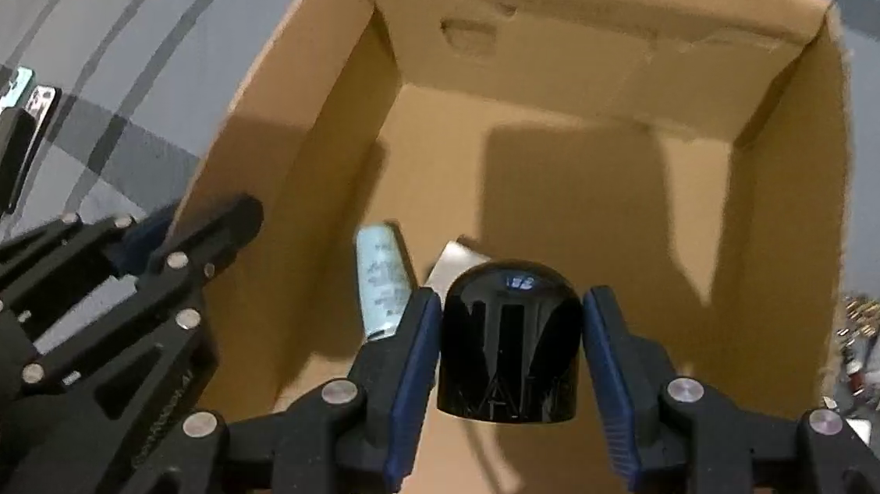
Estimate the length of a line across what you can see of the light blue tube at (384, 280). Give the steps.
Actual size ≈ 2.5 cm
Opposite edges: (358, 283), (409, 279)
Size in the image = √((409 - 358)² + (283 - 279)²) = 51 px
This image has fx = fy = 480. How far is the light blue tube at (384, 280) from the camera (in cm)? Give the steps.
Distance = focal length · actual size / size in the image = 480 · 2.5 / 51 = 23.5 cm
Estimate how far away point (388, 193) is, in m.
0.26
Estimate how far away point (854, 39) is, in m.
0.28
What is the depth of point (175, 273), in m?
0.12
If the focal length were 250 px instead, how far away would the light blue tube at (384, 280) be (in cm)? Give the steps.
Distance = focal length · actual size / size in the image = 250 · 2.5 / 51 = 12.3 cm
